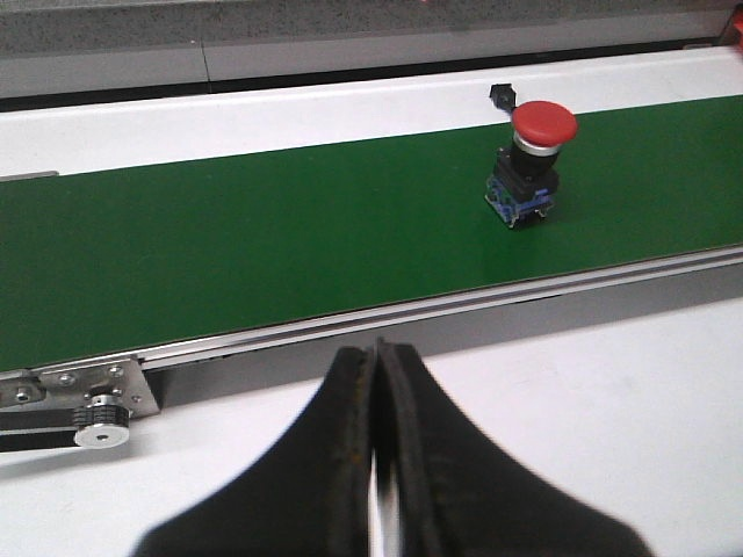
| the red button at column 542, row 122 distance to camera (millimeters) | 317 |
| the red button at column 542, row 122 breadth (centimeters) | 3.4 |
